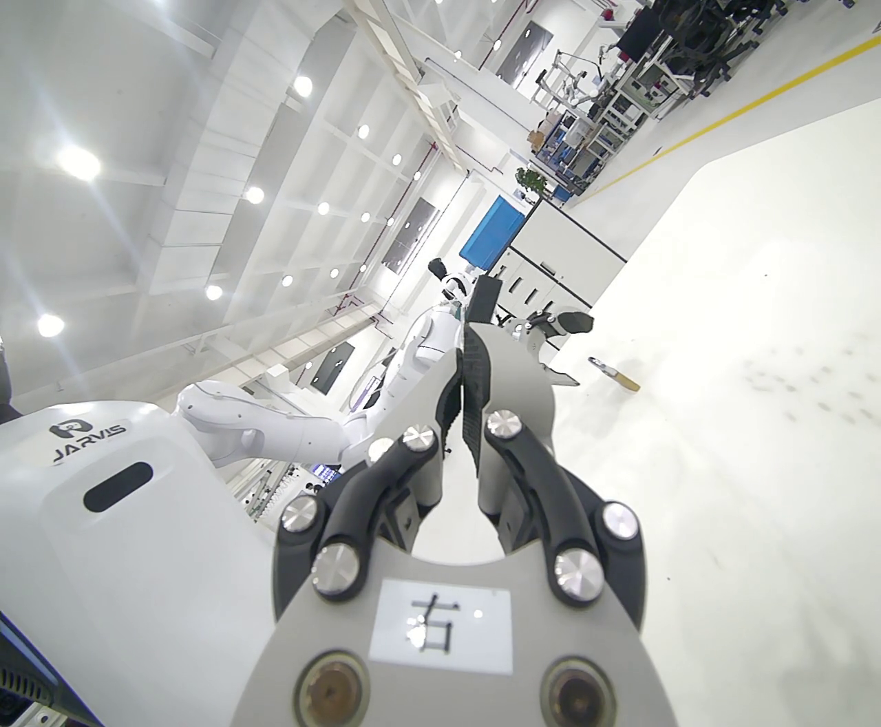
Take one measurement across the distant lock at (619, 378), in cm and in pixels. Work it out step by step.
Actual size ~ 6.7 cm
Endpoints: (589, 358), (638, 390)
Apparent size = sqrt((638 - 589)**2 + (390 - 358)**2) = 59 px
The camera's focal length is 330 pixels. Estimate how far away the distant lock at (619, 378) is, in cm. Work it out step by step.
Distance from the camera = focal length * actual size / apparent size = 330 * 6.7 / 59 = 37.5 cm
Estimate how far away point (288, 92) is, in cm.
316.7
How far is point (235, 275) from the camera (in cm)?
390.9
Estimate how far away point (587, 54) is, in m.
4.979
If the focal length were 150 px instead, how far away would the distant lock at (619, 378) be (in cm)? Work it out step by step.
Distance from the camera = focal length * actual size / apparent size = 150 * 6.7 / 59 = 17.0 cm
